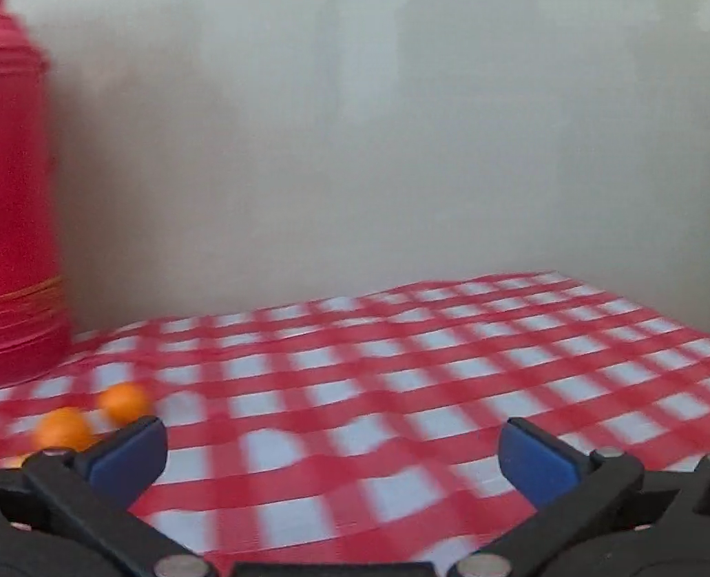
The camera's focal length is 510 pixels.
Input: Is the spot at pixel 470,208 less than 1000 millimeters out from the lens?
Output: Yep.
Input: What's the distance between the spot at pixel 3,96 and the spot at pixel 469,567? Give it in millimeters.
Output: ~439 millimeters
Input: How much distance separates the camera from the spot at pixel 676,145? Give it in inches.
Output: Estimated at 28.1 inches.
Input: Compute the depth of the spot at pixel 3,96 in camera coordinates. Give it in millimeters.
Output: Maybe 319 millimeters.
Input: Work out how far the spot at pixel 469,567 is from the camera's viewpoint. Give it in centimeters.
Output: Approximately 5.6 centimeters.
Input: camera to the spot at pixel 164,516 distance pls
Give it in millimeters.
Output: The depth is 228 millimeters.
